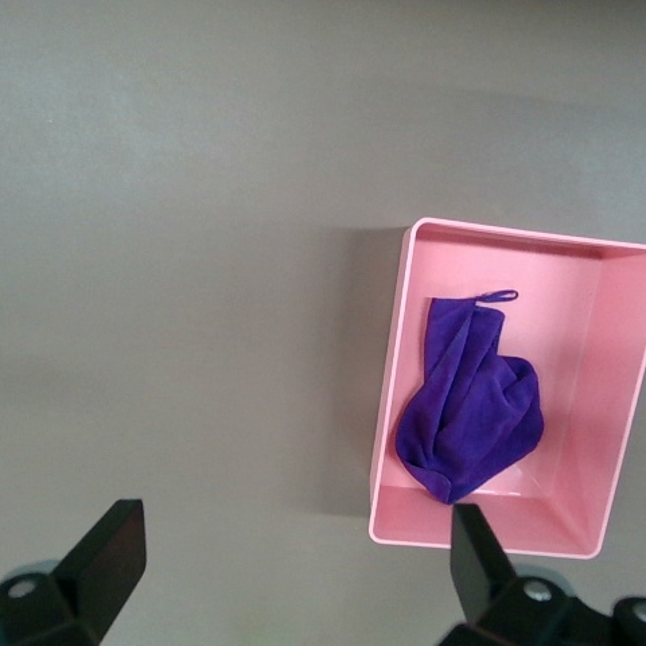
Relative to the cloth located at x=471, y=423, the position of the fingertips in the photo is lower.
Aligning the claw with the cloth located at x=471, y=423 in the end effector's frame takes 16cm to the right and 10cm down.
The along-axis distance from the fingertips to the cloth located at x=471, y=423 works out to 40cm.
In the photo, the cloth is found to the right of the gripper.
